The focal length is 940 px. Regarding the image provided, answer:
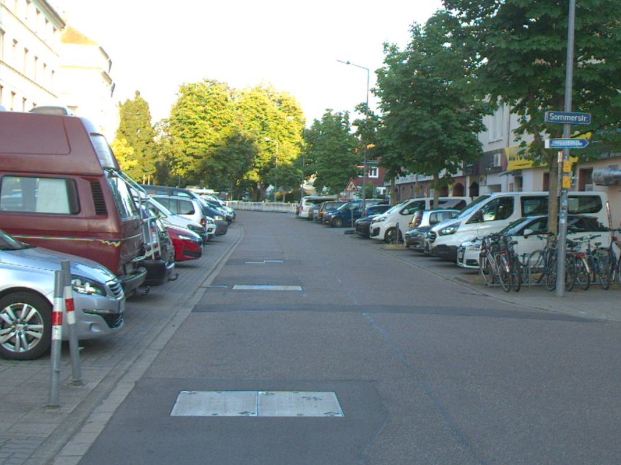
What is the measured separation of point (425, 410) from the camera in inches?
291

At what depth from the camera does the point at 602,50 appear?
19.1 m

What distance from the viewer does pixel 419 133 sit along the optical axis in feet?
112

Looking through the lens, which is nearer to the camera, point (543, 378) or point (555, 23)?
point (543, 378)

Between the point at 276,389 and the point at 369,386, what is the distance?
2.72 feet

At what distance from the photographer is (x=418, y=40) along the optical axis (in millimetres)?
34934

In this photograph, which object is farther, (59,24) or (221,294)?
(59,24)

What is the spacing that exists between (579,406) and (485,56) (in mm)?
16005

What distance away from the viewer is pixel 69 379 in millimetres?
8294

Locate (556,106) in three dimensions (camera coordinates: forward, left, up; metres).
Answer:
(21.00, -5.55, 2.72)

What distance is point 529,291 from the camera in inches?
736

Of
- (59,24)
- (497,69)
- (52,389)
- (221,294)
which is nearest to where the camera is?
(52,389)

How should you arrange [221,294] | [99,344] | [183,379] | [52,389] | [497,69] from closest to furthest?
[52,389], [183,379], [99,344], [221,294], [497,69]

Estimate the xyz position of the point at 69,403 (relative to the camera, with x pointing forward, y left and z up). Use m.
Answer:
(7.27, 1.84, -1.24)

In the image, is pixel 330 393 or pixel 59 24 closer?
pixel 330 393

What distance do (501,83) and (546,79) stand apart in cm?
102

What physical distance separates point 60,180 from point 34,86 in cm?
5389

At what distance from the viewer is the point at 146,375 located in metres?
8.76

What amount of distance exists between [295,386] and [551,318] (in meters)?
6.95

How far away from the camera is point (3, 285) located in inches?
351

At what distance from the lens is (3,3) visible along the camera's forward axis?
53034 millimetres

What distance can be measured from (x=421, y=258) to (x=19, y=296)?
2204cm

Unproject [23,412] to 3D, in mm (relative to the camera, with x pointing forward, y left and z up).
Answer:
(6992, 2104, -1259)
